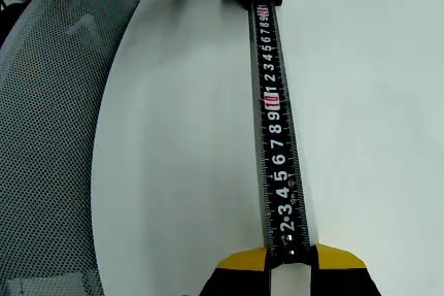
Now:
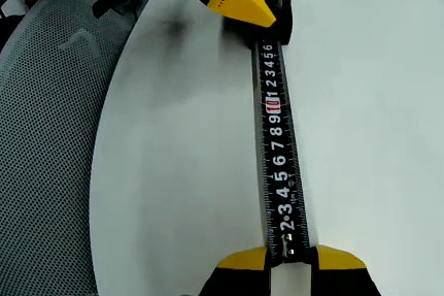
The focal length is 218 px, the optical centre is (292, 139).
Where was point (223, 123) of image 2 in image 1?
[220, 73]
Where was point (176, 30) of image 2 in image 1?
[178, 3]
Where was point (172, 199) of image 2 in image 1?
[169, 143]
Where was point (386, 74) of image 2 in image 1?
[373, 33]
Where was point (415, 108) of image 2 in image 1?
[401, 62]
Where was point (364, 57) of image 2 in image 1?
[352, 18]
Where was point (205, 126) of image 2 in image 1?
[204, 77]
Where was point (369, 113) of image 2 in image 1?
[356, 64]
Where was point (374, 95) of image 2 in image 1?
[361, 49]
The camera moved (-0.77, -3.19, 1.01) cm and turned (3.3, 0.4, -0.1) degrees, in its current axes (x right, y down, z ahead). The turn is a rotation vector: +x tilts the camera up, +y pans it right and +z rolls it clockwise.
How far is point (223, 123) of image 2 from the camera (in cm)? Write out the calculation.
Same point in image 1: (220, 73)
Lens distortion: too large to triangulate
Depth by eye ≈ 15.7 cm
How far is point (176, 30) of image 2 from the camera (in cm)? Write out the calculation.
Same point in image 1: (178, 3)
Lens distortion: too large to triangulate
Depth by eye ≈ 20.4 cm
